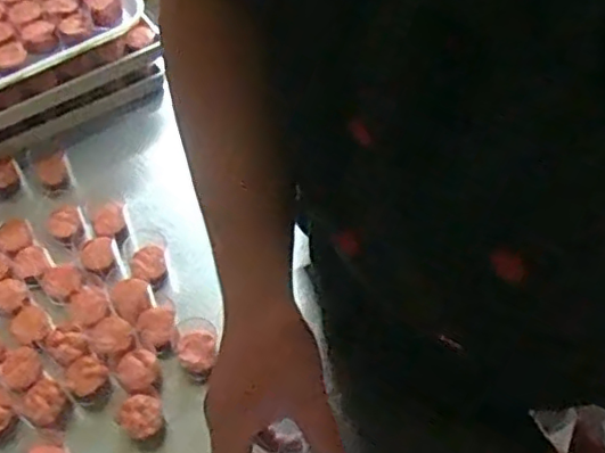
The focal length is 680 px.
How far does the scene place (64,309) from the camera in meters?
0.69

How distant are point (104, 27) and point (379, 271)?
514mm

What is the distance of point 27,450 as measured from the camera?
1.986ft

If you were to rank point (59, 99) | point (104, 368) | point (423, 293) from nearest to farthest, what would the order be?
1. point (423, 293)
2. point (104, 368)
3. point (59, 99)

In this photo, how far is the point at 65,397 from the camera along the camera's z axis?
0.62 metres

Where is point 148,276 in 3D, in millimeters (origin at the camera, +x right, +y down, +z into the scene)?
(-163, 52, 706)

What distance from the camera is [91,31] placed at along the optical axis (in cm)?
77.3

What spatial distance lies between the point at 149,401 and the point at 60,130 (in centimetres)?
37.1

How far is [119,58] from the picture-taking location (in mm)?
822

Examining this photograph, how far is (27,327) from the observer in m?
0.67

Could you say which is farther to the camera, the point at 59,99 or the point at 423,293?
the point at 59,99

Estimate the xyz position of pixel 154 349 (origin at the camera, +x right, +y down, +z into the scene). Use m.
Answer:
(-0.145, 0.120, 0.652)

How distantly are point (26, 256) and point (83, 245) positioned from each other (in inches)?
2.39

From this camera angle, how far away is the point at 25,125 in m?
0.79

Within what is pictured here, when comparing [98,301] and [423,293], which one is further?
[98,301]

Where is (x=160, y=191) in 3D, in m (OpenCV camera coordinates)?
(-0.181, -0.044, 0.846)

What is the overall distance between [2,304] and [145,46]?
36.6cm

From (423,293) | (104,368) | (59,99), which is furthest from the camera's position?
(59,99)

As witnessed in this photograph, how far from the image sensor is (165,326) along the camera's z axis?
66.1cm

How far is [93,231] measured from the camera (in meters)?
0.73

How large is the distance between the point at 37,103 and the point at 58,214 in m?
0.15

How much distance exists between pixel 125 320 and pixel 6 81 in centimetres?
31.9
